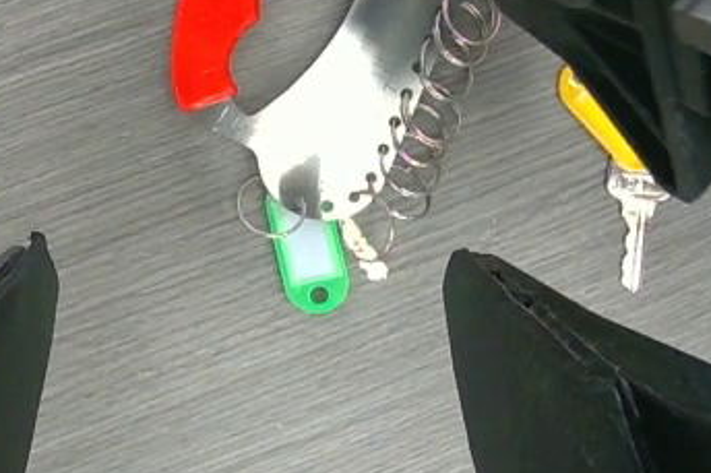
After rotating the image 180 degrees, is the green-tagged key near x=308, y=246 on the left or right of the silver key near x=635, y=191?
right
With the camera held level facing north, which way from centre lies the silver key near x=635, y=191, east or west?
east
